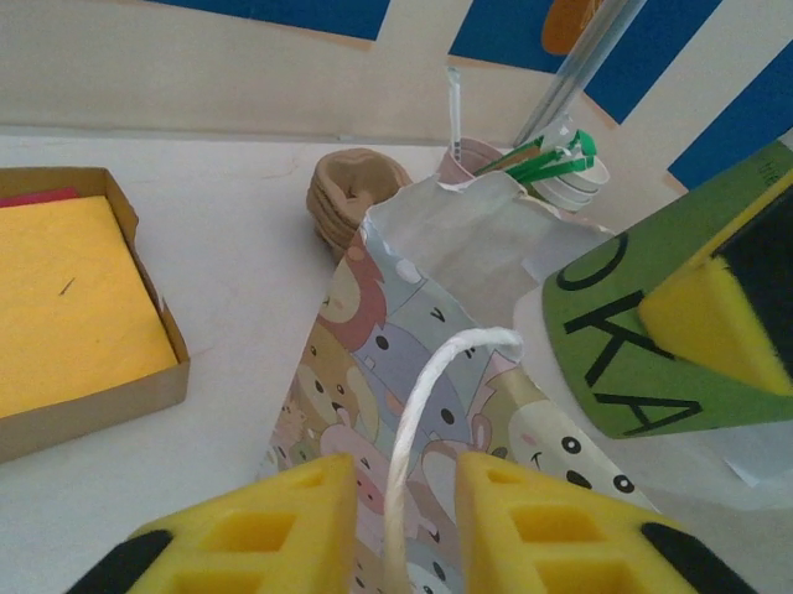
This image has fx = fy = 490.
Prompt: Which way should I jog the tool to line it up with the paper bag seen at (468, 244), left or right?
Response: right

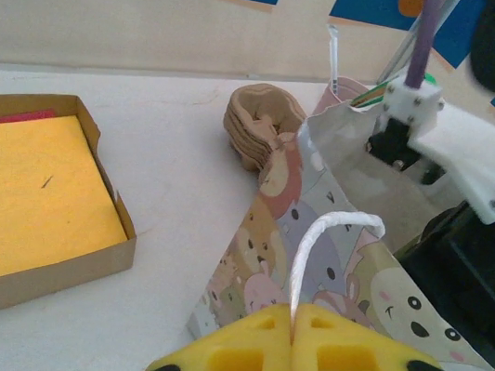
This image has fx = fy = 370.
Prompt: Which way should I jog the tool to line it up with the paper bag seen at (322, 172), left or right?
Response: right

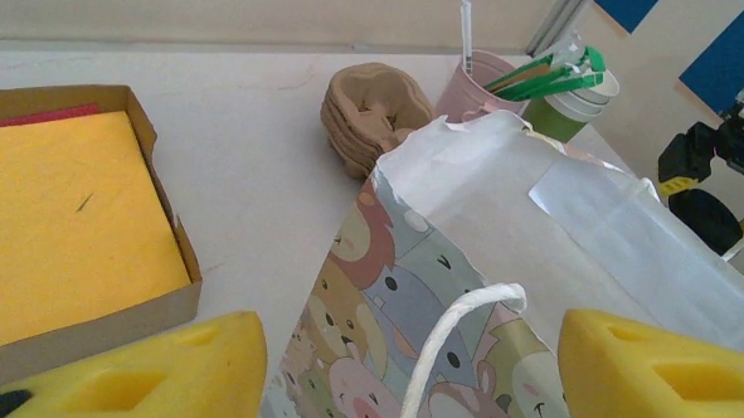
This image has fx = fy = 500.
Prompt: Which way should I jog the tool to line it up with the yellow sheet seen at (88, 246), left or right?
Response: left

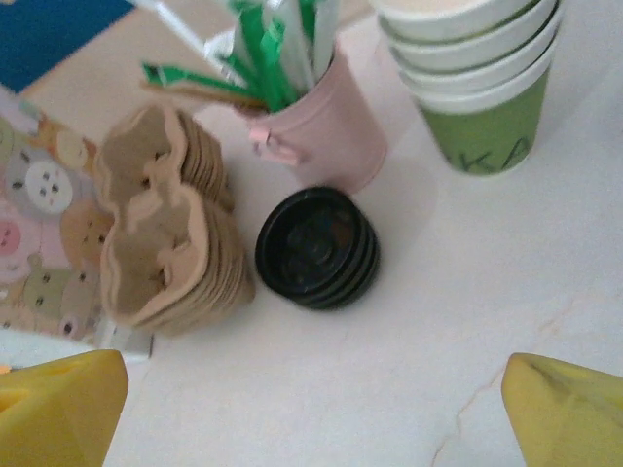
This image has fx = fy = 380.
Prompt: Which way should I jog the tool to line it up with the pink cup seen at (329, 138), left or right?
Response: right

